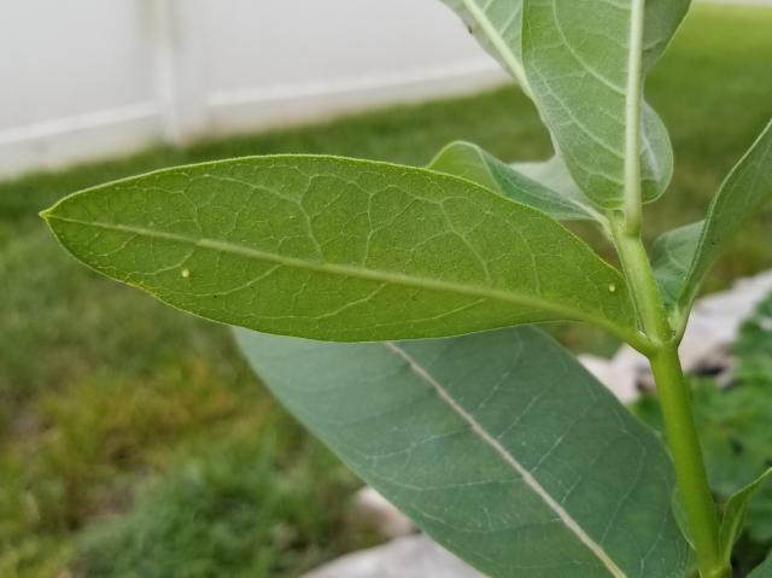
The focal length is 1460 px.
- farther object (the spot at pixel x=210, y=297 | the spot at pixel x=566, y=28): the spot at pixel x=566, y=28
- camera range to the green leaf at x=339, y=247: 21.3 centimetres
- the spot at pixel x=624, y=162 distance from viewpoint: 23.9 centimetres
